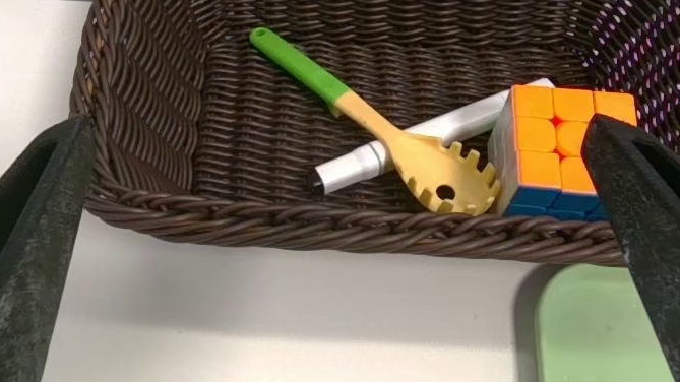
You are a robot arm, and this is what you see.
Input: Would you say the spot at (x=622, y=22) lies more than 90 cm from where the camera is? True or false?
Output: false
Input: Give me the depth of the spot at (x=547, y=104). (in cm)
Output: 31.9
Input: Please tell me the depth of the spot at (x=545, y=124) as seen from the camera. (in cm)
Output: 31.3
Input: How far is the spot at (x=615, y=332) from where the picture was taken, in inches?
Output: 13.3
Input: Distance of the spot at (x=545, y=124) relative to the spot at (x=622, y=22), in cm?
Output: 11.1
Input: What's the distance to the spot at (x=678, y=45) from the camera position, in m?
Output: 0.343
